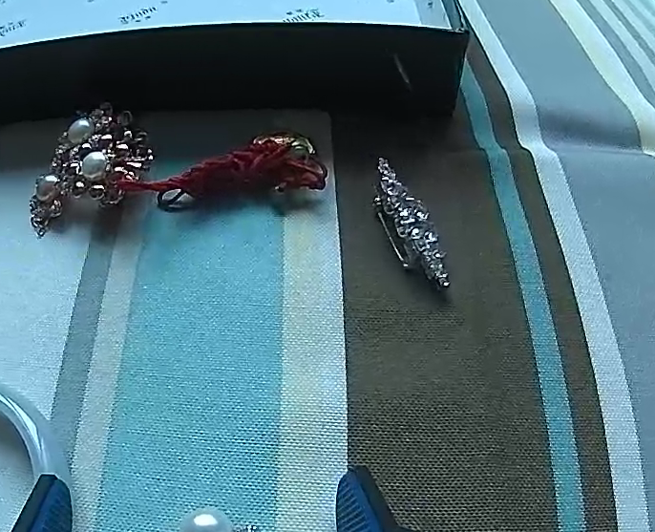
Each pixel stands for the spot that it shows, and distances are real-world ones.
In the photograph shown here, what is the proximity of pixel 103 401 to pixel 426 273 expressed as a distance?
9.3 centimetres

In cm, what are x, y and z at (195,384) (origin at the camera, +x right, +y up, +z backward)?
(-3.2, -2.9, -14.0)

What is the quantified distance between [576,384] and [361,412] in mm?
59

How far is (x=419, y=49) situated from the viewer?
181 millimetres

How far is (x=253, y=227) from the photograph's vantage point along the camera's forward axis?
170mm

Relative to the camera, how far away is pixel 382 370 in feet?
0.471

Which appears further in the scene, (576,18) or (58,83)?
(576,18)

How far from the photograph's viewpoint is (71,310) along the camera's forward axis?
15.2 cm

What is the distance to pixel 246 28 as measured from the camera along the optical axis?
0.174 m

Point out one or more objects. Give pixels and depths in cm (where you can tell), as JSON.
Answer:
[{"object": "crystal hair clip", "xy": [412, 222], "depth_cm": 16.1}, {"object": "open box", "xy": [101, 82], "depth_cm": 18.9}, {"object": "red knotted cord", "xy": [246, 170]}]

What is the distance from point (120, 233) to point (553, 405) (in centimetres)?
13.2

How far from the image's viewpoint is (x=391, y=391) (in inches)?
5.52

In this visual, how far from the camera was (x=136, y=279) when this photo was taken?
0.159 metres

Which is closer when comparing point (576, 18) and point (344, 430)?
point (344, 430)

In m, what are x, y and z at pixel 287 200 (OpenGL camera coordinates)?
(-0.012, 0.020, -0.177)

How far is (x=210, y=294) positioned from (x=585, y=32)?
0.230m

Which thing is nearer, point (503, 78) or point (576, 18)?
point (503, 78)

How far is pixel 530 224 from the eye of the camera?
0.173m
